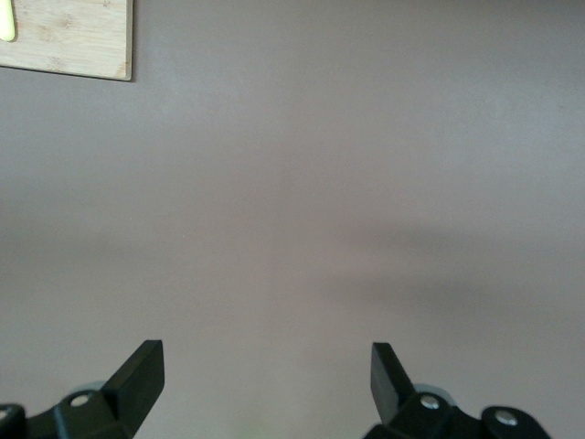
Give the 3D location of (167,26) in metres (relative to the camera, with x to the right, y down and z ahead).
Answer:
(-0.175, -0.268, 0.483)

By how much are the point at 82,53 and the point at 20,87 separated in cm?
11.0

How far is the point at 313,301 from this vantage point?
56.5 centimetres

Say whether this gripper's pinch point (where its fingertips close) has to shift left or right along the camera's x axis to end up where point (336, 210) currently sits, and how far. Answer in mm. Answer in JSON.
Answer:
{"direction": "right", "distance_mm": 74}

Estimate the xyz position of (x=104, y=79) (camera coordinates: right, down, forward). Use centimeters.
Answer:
(-27.2, -20.3, 50.2)

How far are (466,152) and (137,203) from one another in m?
0.495

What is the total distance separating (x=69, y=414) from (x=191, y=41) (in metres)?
0.498

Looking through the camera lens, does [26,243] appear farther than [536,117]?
Yes

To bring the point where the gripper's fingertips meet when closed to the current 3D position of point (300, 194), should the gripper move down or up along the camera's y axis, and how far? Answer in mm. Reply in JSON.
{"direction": "up", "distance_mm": 99}

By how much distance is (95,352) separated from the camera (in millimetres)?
596

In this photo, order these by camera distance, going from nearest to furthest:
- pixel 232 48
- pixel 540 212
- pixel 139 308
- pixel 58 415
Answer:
pixel 58 415 → pixel 232 48 → pixel 540 212 → pixel 139 308

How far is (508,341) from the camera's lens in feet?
1.874

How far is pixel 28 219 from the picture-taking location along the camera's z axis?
1.796ft

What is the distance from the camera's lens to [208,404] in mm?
613

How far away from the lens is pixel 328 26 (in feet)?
1.569

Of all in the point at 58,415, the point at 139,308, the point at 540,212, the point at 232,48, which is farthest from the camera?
the point at 139,308

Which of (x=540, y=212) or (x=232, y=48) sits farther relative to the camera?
(x=540, y=212)

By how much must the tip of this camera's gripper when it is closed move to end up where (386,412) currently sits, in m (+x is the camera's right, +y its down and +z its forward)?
(0.044, 0.010, -0.036)

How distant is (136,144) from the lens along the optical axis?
51.9 cm

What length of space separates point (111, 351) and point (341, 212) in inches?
17.74

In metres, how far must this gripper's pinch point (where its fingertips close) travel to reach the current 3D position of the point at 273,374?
0.477

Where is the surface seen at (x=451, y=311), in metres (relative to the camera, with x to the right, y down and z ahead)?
(0.250, 0.145, 0.563)

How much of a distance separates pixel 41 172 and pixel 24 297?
0.214 meters

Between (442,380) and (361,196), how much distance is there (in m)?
0.346

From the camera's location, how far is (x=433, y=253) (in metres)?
0.543

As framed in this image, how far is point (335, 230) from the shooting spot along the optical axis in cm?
53.9

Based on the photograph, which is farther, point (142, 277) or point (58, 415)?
point (142, 277)
